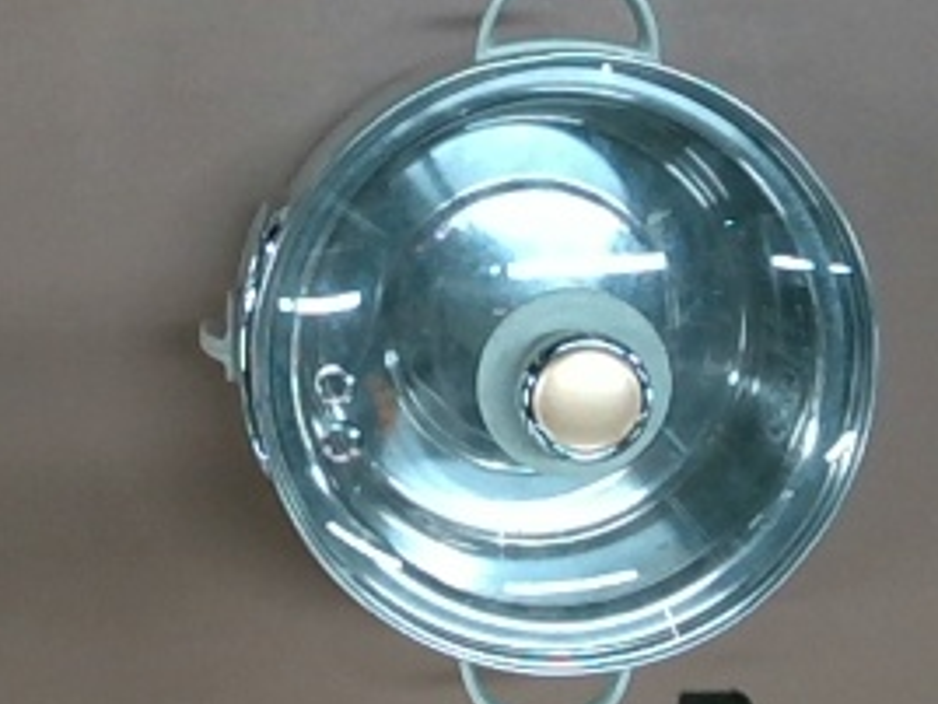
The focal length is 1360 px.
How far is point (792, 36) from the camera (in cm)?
63.9
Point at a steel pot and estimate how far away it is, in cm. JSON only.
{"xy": [558, 397], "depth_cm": 46.7}
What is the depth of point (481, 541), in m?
0.578
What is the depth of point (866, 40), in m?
0.639
